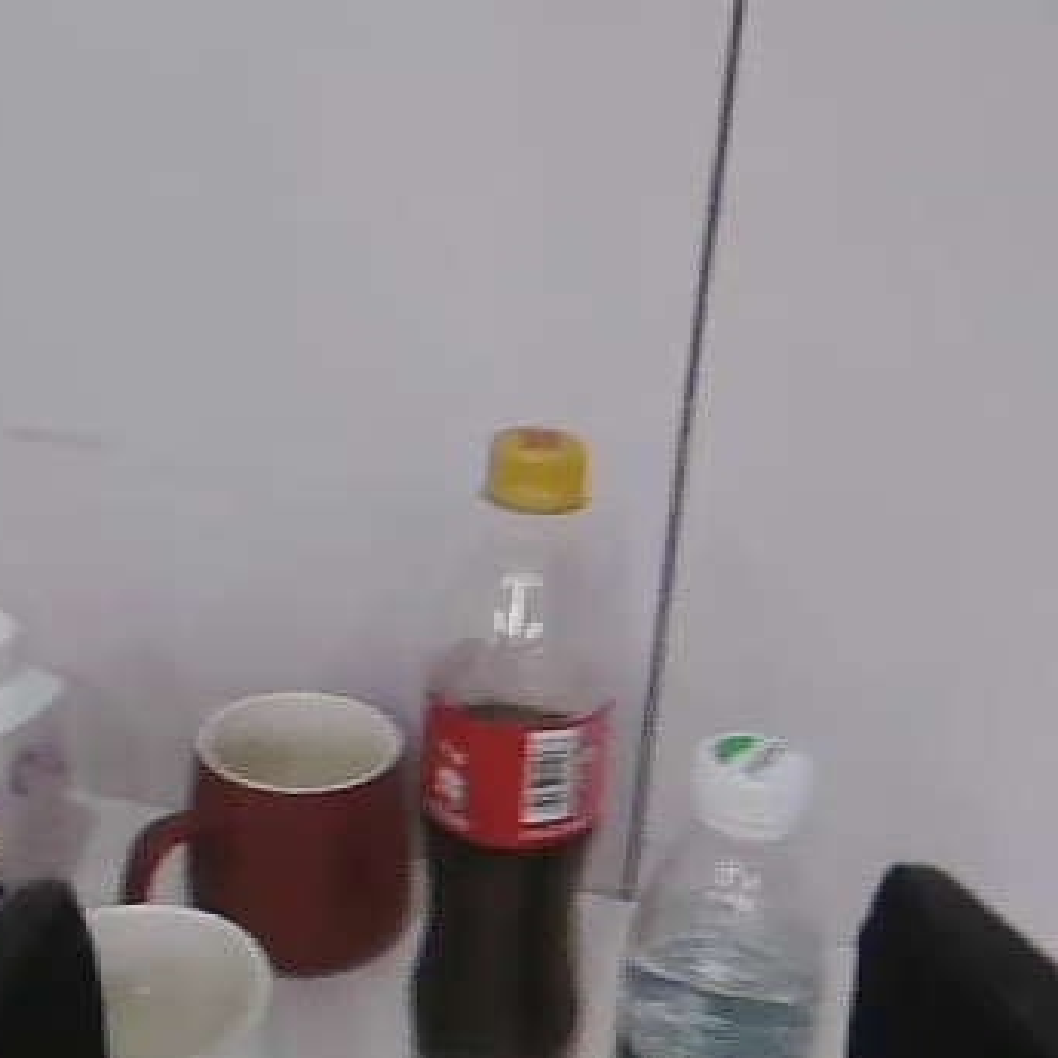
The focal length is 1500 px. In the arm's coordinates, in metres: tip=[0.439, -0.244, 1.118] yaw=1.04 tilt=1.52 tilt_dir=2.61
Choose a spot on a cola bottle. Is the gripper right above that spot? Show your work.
Cola bottle: at (513, 798)
Where the gripper would land: below the image
Error right in the image ~ 0.010 m
Error up in the image ~ 0.268 m
Image right, in the arm's axes = (cos(yaw), sin(yaw)) = (cos(1.04), sin(1.04)) = (0.506, 0.862)
Image up, in the arm's axes = (-sin(yaw), cos(yaw)) = (-0.862, 0.506)
Move = error right * image right + error up * image up = 0.010 * (0.506, 0.862) + 0.268 * (-0.862, 0.506) = (-0.226, 0.144) m
Goal = tip + move = (0.439, -0.244) + (-0.226, 0.144) = (0.213, -0.100) m
Length of the move = sqrt((-0.226)**2 + 0.144**2) = 0.268 m
Lined up (within 0.02 m)? 0.268 >= 0.02, so no
